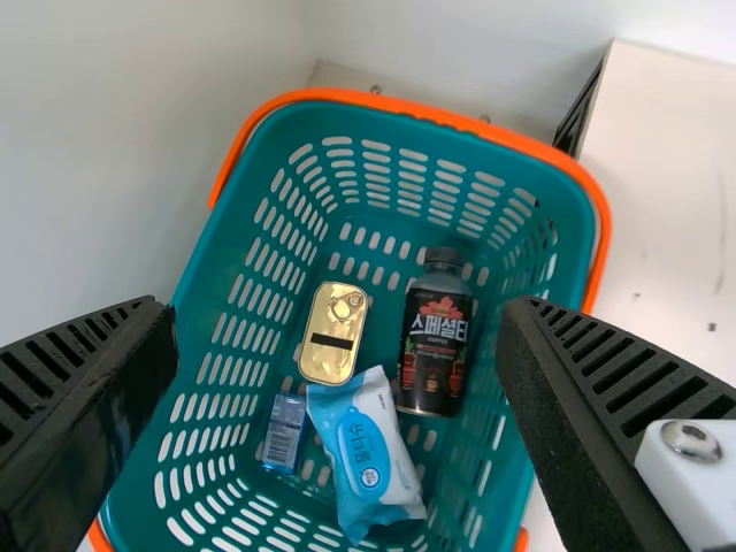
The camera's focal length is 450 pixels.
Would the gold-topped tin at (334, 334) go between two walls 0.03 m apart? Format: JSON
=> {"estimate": false}
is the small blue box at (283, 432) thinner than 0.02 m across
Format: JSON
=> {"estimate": false}
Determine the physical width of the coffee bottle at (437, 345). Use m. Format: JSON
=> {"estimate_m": 0.062}
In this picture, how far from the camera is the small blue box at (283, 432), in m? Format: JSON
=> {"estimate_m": 0.453}
